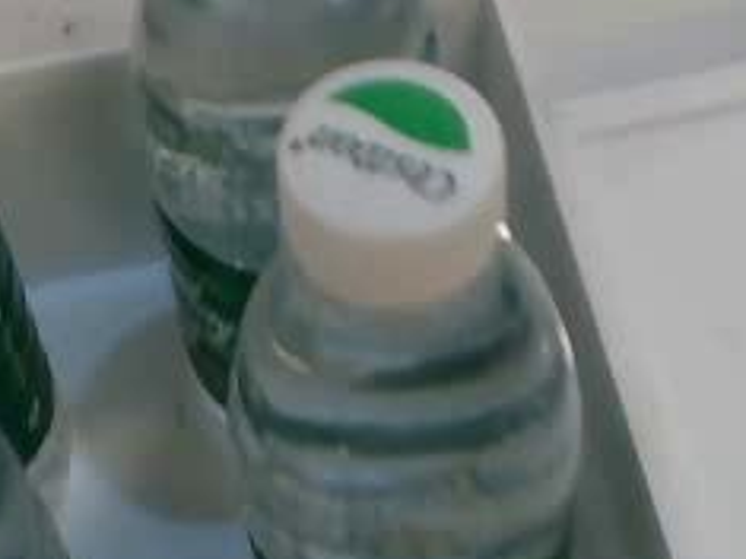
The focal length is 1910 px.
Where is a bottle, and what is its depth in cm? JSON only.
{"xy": [407, 389], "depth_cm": 28.6}
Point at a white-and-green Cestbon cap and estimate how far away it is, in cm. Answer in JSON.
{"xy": [392, 166], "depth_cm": 26.2}
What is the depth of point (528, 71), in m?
0.41
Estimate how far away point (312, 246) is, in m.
0.27
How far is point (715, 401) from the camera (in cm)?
37.4
